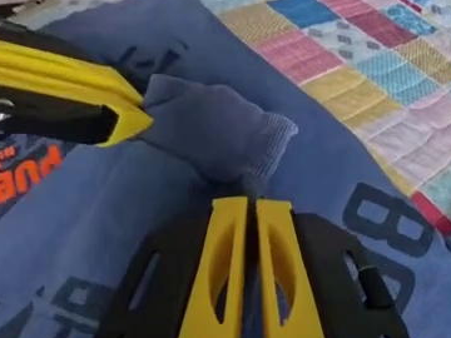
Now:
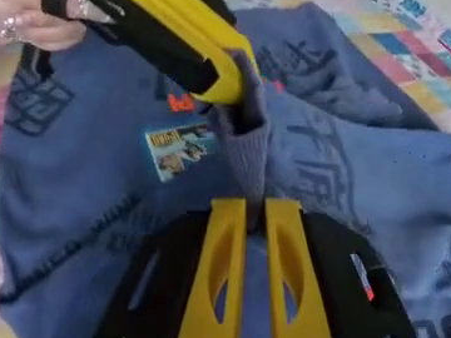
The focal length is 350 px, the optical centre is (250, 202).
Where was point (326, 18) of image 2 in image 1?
out of view
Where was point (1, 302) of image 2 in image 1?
out of view
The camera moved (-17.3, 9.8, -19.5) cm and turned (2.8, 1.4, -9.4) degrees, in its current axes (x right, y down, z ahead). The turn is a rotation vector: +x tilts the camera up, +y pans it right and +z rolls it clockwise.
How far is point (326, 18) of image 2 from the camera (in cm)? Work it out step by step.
In image 1: out of view, so can't triangulate
Depth by eye ~ 53.9 cm
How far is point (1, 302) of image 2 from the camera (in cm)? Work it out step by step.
In image 1: out of view, so can't triangulate
Depth by eye ~ 21.0 cm
